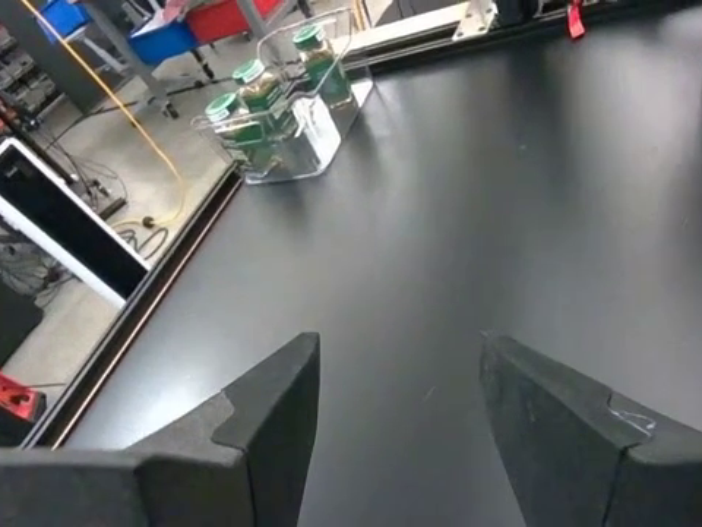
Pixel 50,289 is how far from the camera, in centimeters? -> 267.7
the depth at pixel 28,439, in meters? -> 0.478
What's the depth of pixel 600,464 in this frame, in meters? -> 0.061
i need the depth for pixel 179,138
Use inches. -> 135.1
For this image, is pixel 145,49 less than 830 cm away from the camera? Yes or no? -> Yes.
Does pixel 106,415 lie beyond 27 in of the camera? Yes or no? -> No.
